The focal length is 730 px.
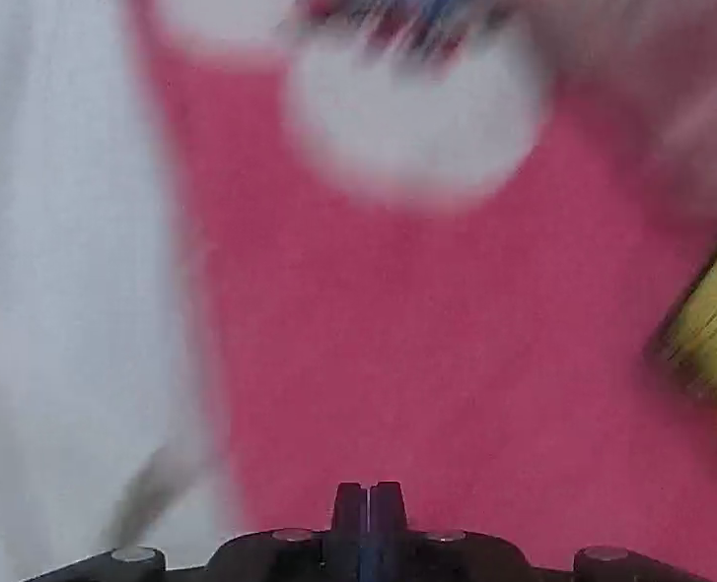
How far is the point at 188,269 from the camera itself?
20.4 centimetres

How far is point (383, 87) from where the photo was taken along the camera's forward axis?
26.1 centimetres

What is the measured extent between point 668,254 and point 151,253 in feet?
0.511

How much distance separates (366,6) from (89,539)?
8.91 inches

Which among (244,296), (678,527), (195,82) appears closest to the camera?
(678,527)

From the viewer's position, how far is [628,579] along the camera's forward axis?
0.262ft

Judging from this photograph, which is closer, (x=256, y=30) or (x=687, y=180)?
(x=687, y=180)

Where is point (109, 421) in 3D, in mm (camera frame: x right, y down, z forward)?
(-62, 32, 174)

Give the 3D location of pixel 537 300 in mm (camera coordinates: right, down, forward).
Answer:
(52, 3, 212)

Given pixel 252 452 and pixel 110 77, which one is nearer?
pixel 252 452

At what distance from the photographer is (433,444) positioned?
19.0cm

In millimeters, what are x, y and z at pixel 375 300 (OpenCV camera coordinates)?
(5, 3, 215)

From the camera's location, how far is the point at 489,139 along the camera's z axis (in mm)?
247

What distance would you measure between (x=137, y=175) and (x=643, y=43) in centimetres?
16.0

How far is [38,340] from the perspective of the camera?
184mm

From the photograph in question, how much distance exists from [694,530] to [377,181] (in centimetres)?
14.3

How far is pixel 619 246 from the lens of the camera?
0.715 feet

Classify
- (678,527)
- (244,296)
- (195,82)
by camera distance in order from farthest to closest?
(195,82) > (244,296) > (678,527)

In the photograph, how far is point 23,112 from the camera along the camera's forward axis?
23.1cm

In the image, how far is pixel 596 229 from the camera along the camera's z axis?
0.223 metres

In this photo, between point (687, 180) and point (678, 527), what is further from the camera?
point (687, 180)

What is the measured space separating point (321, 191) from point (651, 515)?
13.9cm

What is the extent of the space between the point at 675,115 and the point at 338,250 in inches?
4.55
